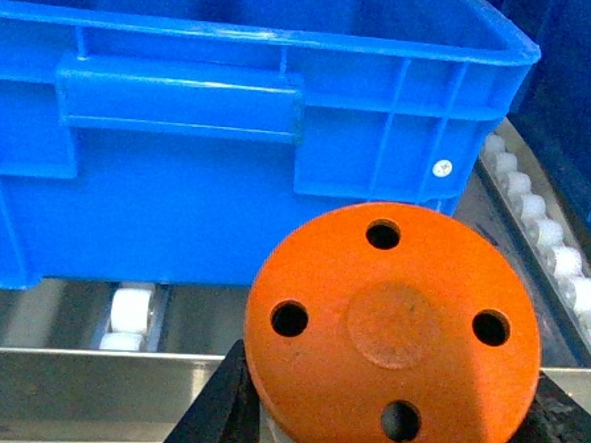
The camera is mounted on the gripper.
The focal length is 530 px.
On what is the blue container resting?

It is resting on a metal rack fitted with white rollers.

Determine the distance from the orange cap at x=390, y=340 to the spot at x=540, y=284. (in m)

0.386

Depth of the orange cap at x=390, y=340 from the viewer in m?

0.071

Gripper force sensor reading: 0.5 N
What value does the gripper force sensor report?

0.5 N.

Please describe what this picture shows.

The picture shows a round orange object with dark holes in the foreground, in front of a blue plastic crate resting on a metal frame with white rollers.

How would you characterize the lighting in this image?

Bright and clear.

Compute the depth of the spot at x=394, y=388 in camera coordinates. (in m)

0.069

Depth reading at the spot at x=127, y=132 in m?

0.241

